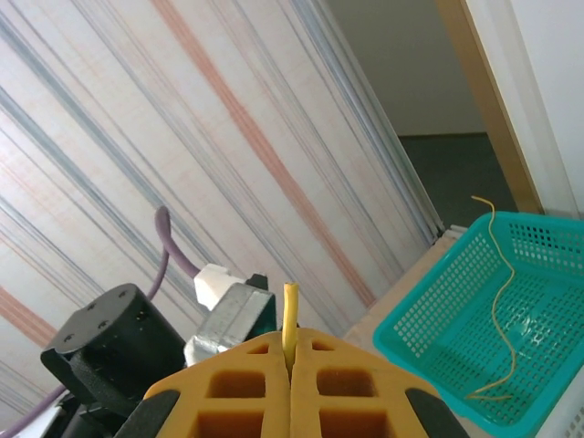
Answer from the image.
**Question:** Please determine whether the short yellow stub near (x=290, y=311) is closer to the camera than the surface at (x=240, y=73). Answer in JSON.
**Answer:** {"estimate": true}

**Question:** Which one's further back, the surface at (x=199, y=181) or the surface at (x=434, y=57)? Answer in JSON.
**Answer:** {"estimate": "surface at (x=434, y=57)"}

**Question:** Depth-wise, how much farther is the surface at (x=21, y=75) than the surface at (x=136, y=341) (centimetres)? Answer in JSON.
**Answer:** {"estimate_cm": 34.8}

**Question:** Along the viewing direction, how far away is the surface at (x=85, y=15) (centimetres)? Answer in JSON.
**Answer:** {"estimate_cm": 57.5}

